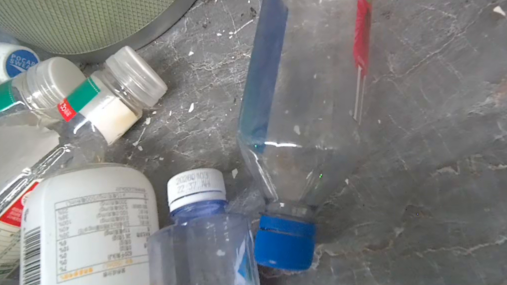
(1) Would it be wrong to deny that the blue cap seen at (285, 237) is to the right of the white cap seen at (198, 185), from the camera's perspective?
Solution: Yes
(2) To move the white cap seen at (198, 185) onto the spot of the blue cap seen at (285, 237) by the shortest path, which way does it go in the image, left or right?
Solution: Right
